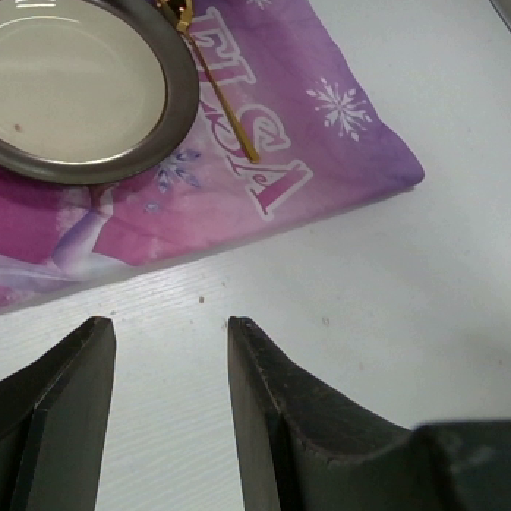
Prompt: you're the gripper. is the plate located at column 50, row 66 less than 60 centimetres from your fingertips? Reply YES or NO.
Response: YES

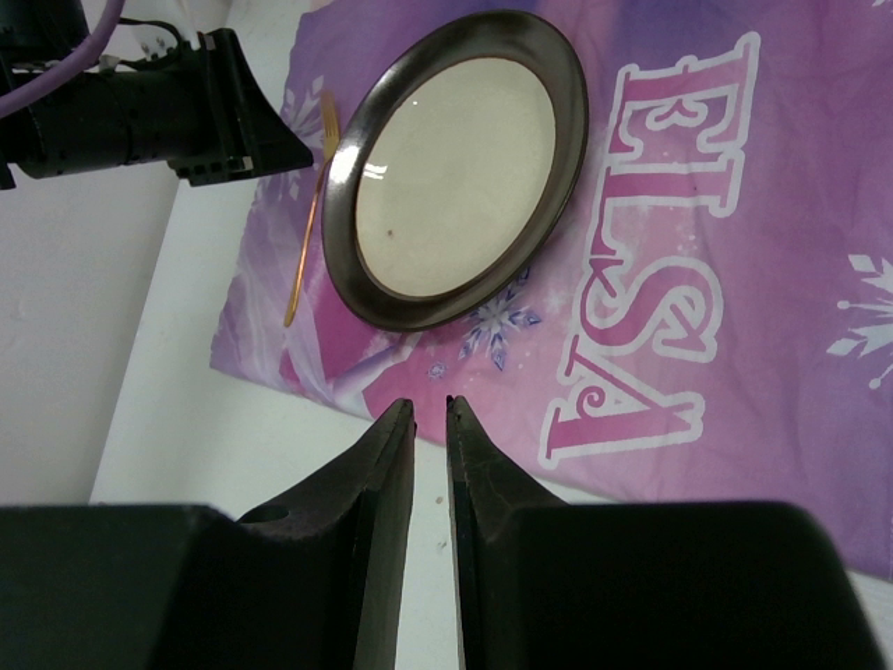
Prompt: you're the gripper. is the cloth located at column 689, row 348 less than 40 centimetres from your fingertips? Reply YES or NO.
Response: YES

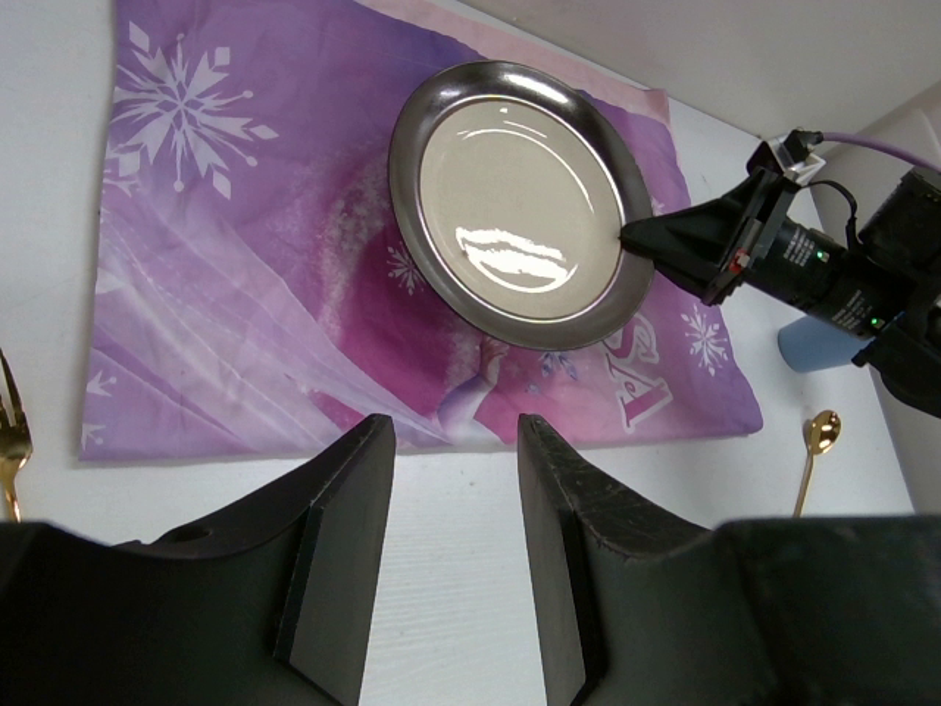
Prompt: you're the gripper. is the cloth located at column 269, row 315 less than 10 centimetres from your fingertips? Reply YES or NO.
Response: NO

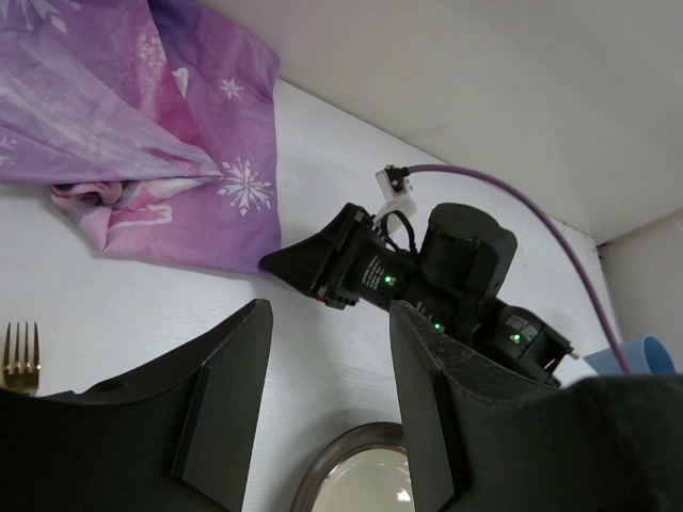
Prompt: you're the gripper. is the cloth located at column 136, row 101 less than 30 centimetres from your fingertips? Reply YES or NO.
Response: NO

